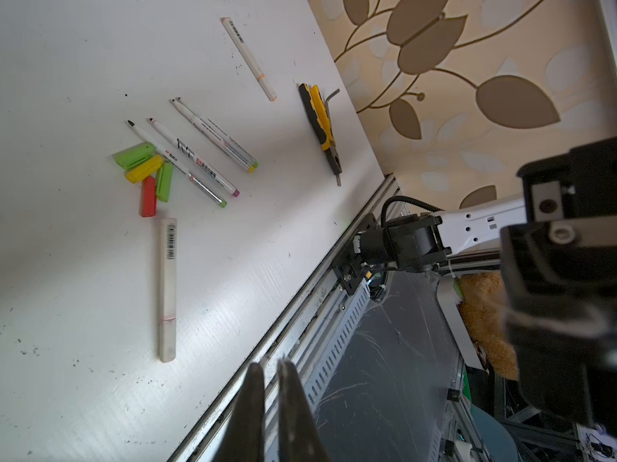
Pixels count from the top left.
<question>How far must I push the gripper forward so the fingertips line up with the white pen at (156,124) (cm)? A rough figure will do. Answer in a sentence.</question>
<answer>The forward offset of the white pen at (156,124) from the gripper's fingertips along the gripper's pointing direction is 26 centimeters.</answer>
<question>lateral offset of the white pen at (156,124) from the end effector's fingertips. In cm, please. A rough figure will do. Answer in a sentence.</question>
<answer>With respect to the gripper tips, the lateral displacement of the white pen at (156,124) is 13 centimeters to the left.</answer>
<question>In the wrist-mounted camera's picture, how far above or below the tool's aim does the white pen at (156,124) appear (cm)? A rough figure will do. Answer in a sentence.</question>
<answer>The TCP, moving up or down in the tool frame to center on the white pen at (156,124), needs to go 6 centimeters up.</answer>
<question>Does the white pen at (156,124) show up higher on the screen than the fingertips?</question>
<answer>Yes.</answer>
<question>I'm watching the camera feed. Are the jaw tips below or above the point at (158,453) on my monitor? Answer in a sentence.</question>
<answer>The jaw tips appear above the point at (158,453) in the camera image.</answer>
